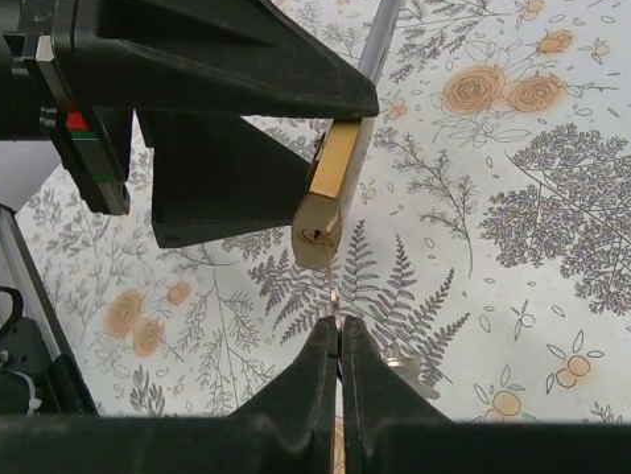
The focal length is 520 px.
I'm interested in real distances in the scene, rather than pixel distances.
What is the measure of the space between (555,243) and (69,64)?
225mm

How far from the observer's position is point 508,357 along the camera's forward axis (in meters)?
0.243

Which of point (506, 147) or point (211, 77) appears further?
point (506, 147)

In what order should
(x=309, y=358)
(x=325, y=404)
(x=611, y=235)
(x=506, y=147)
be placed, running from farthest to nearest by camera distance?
(x=506, y=147) > (x=611, y=235) > (x=309, y=358) > (x=325, y=404)

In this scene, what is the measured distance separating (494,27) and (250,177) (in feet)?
0.751

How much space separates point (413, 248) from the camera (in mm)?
299

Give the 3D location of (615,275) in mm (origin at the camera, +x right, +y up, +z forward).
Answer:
(141, -18, 234)

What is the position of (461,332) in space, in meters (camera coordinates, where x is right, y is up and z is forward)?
(0.075, -0.049, 0.261)

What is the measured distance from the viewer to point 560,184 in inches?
10.64

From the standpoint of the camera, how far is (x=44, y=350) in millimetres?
439

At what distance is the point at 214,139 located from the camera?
222mm

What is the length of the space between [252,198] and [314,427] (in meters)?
0.147

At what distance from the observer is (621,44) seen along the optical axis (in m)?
0.290

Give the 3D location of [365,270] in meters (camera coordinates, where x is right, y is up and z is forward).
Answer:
(0.030, -0.020, 0.310)

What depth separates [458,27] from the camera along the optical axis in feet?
1.194

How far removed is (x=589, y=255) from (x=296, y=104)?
17.5cm

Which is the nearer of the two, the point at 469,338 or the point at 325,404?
the point at 325,404

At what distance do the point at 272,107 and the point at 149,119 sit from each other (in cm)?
9.5

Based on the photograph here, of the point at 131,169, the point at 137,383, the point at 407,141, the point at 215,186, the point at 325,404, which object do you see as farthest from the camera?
the point at 131,169

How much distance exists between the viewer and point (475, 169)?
0.993ft

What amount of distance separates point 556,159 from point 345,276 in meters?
0.137

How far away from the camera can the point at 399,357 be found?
271mm

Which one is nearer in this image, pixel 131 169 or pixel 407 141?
pixel 407 141
